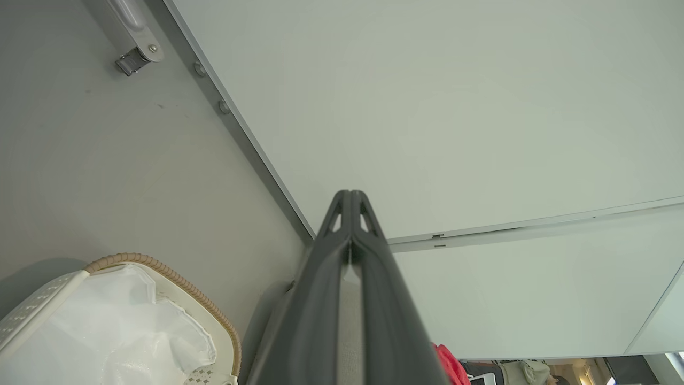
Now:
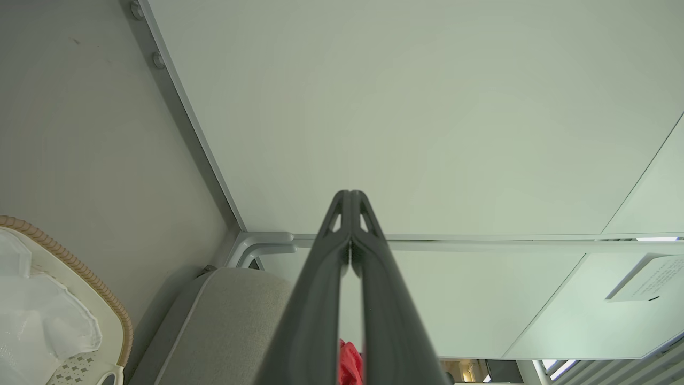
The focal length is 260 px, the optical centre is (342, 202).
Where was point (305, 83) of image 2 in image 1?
[352, 93]
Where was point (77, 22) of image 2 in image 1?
[158, 91]
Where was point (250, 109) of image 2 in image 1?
[307, 130]
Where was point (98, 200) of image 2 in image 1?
[197, 234]
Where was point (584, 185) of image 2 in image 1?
out of view
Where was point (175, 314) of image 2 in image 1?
[271, 327]
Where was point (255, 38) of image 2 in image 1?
[299, 64]
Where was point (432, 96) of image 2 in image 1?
[485, 71]
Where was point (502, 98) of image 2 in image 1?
[570, 52]
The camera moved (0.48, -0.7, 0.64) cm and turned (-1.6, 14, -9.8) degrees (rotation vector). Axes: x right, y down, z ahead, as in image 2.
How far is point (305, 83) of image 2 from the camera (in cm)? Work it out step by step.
Match in image 1: (352, 93)
Lens distortion: small
Corrected for the turn = (352, 93) rotated by (1.6, -14, 9.8) degrees = (308, 81)
Shift in x = 308 - 305 = 3 px, too small to triangulate
Estimated depth ≈ 59.0 cm
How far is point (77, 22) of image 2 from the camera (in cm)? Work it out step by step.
Match in image 1: (158, 91)
Lens distortion: too large to triangulate
Estimated depth ≈ 45.2 cm
